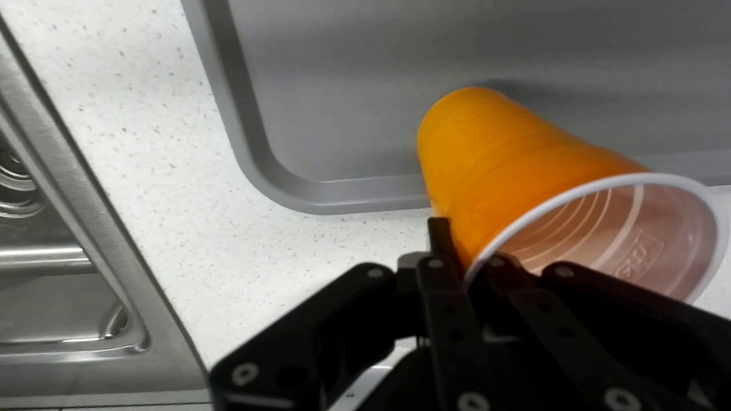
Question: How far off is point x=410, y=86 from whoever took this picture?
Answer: Roughly 263 mm

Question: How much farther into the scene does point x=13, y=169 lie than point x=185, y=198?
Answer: Roughly 158 mm

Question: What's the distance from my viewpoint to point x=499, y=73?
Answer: Roughly 258 mm

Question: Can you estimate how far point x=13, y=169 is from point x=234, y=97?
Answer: Roughly 397 mm

